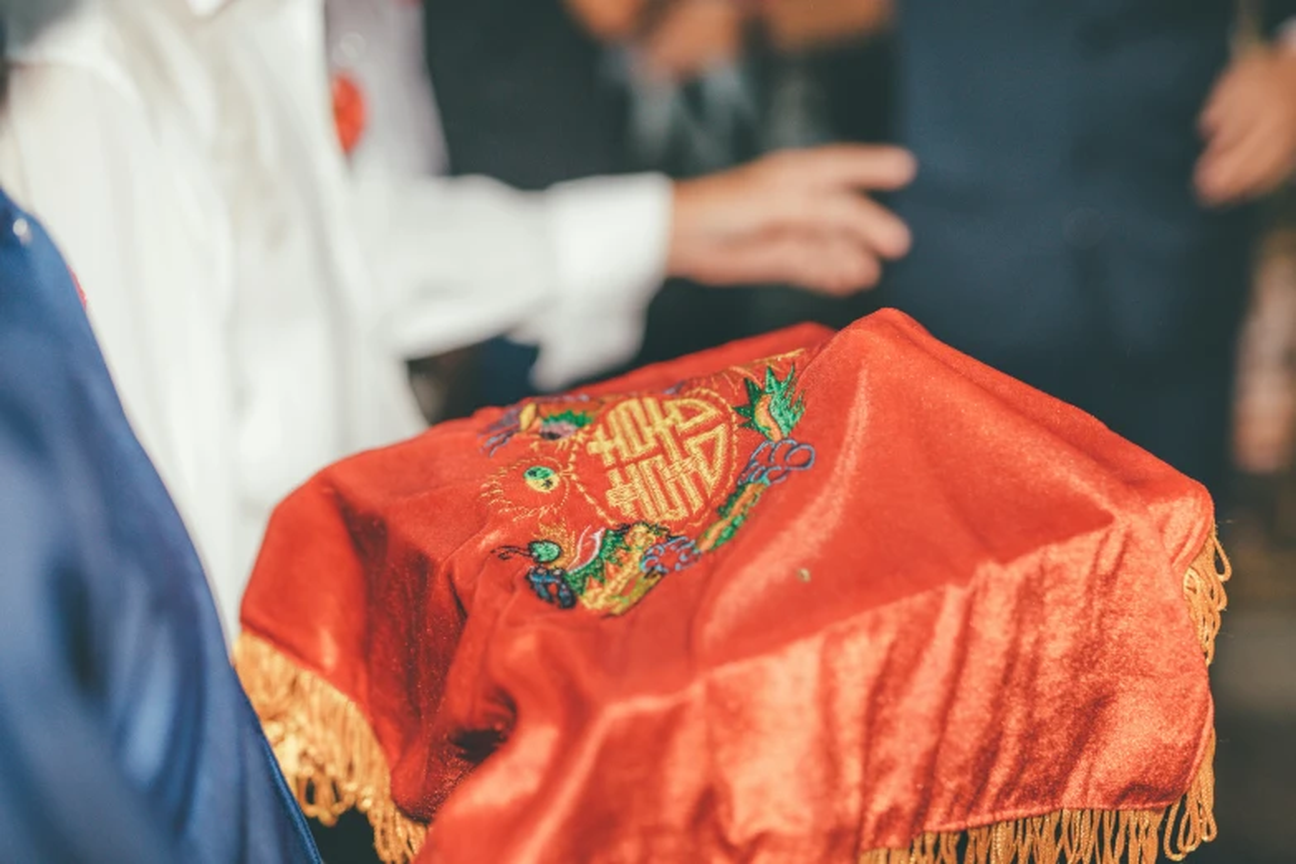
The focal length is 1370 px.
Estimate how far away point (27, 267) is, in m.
0.60
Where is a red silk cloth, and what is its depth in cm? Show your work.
Pixel: (753, 609)
Edge pixels: (244, 623), (1184, 603)
Apparent span = √((1184 − 244)² + (623 − 603)²) = 940 px
Actual span ≈ 39.1 cm
Distance from the camera = focal length × actual span / apparent span = 1370 × 39.1 / 940 = 57.0 cm
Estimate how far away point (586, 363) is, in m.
0.95
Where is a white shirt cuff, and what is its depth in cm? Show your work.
Pixel: (600, 275)
Edge pixels: (561, 388), (633, 176)
Apparent span = √((633 − 561)² + (388 − 176)²) = 224 px
Actual span ≈ 15.0 cm
Distance from the camera = focal length × actual span / apparent span = 1370 × 15.0 / 224 = 91.7 cm
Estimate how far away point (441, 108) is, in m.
0.93
